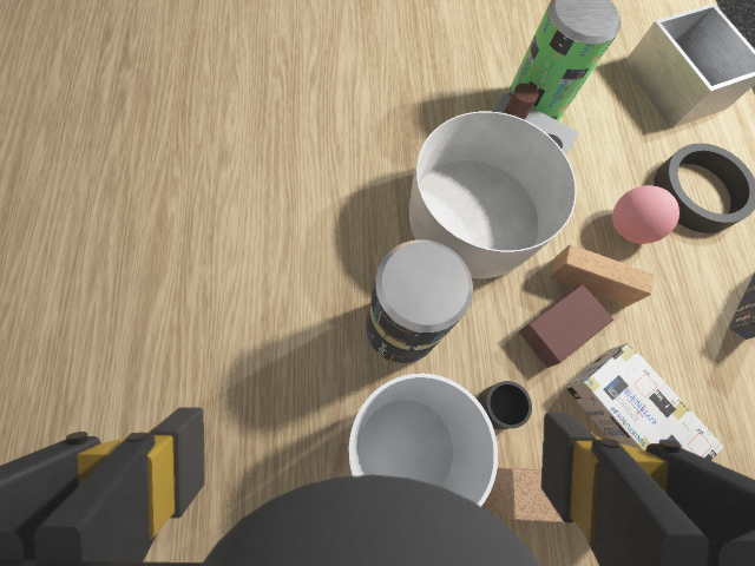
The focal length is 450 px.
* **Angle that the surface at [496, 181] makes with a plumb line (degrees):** 90
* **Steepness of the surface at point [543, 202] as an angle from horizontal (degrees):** 85
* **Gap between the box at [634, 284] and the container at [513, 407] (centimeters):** 11.9
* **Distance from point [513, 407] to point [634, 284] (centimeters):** 15.4
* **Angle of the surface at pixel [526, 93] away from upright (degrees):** 90
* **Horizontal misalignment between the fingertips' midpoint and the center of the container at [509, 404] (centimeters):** 13.0
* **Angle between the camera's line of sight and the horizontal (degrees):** 70
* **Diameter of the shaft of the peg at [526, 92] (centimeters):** 2.3
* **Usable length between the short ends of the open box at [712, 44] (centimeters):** 9.2
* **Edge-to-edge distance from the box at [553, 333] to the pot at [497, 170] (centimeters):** 4.6
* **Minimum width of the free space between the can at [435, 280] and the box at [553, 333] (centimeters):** 7.5
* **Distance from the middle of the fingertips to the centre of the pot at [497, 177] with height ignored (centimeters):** 24.9
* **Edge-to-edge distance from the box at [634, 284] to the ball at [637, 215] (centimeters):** 3.7
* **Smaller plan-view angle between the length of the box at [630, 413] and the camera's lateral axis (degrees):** 53
